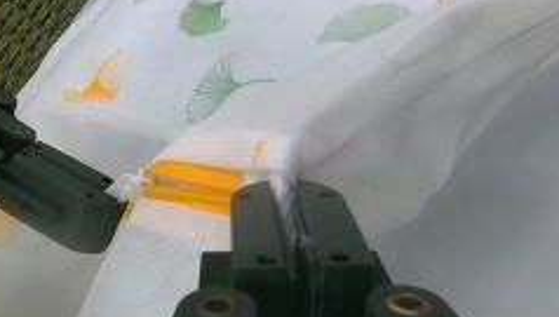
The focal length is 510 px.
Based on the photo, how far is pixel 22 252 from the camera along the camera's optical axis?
11.64 inches

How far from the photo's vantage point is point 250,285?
0.258 feet

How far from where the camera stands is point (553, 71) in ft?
0.682

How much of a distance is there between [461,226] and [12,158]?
0.163 metres

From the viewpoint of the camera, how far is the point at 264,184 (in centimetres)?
12.4

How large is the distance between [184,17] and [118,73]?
0.197 feet

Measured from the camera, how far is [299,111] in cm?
15.3

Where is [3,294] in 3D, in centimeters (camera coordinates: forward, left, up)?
(28.3, 16.3, -8.0)

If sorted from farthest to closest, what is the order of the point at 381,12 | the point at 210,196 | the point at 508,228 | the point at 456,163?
1. the point at 381,12
2. the point at 456,163
3. the point at 508,228
4. the point at 210,196

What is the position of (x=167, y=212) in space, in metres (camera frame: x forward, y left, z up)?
(0.165, 0.037, -0.018)

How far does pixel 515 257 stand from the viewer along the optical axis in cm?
17.5

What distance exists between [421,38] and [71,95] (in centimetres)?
28.7

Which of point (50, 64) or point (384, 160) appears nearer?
point (384, 160)

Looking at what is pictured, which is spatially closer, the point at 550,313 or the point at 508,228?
the point at 550,313

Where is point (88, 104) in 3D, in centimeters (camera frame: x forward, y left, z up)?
(35.0, 13.4, 3.8)

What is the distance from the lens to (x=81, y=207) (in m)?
0.175

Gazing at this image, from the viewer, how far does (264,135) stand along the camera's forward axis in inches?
6.05

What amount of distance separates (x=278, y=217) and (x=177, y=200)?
2.86 inches

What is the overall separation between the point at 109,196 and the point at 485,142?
14.4cm

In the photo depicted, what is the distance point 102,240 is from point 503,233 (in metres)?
0.143

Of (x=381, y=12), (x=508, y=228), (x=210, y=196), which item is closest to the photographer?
(x=210, y=196)

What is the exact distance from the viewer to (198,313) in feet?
0.225

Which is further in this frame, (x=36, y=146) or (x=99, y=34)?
(x=99, y=34)
